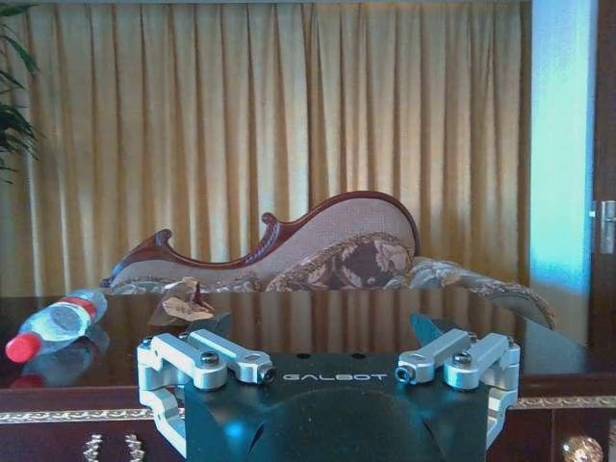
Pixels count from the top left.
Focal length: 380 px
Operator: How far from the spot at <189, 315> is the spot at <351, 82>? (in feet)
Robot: roughly 7.7 feet
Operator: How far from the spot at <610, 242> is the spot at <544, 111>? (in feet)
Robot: roughly 2.7 feet
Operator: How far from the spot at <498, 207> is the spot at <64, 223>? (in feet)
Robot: roughly 9.9 feet
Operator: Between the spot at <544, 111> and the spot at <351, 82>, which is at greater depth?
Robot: the spot at <351, 82>
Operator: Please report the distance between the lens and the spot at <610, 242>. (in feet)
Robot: roughly 5.5 feet
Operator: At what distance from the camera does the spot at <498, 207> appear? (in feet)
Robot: roughly 8.7 feet
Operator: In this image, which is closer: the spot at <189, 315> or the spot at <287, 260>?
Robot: the spot at <189, 315>
